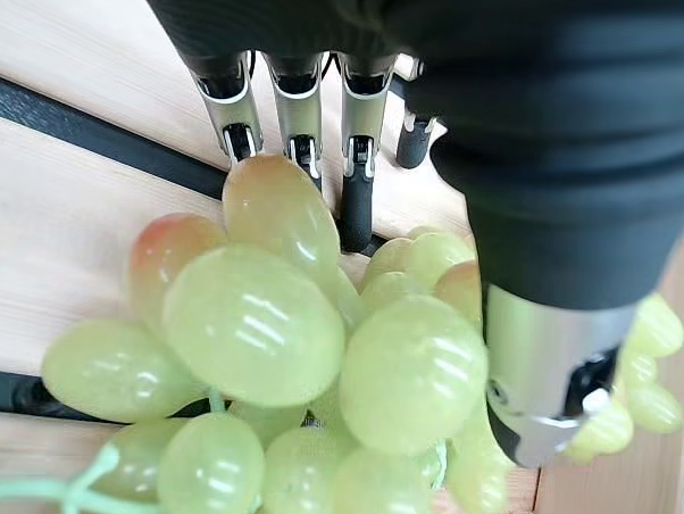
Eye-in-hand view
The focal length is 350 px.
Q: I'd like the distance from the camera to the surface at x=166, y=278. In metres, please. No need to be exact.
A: 0.10
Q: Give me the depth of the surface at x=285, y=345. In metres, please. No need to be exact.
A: 0.08
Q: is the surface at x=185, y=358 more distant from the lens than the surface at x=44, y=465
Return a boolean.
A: False
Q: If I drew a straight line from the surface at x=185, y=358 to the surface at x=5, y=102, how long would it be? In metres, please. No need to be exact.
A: 0.11
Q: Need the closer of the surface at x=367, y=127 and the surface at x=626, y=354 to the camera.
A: surface at x=367, y=127
